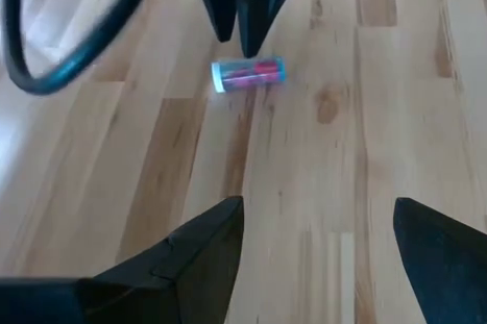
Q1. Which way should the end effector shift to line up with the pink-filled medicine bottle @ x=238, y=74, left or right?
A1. It's left for the pink-filled medicine bottle @ x=238, y=74.

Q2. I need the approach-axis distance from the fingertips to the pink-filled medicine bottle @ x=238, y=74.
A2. 0.213 m in the pointing direction.

